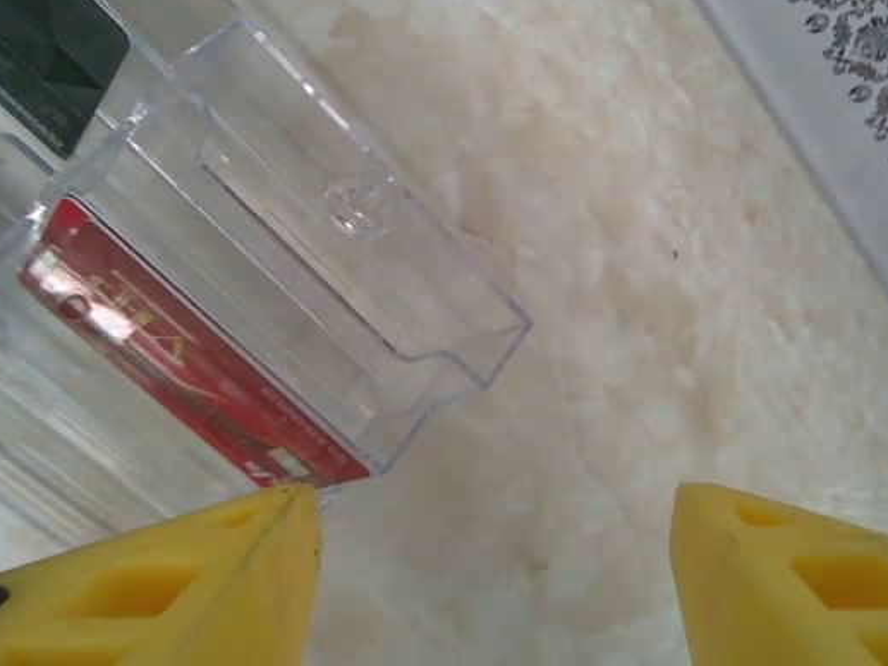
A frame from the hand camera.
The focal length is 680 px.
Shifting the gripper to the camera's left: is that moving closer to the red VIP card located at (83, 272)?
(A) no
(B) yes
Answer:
B
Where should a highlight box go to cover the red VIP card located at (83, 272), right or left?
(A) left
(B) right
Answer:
A
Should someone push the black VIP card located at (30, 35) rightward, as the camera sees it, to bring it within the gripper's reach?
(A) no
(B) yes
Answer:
B
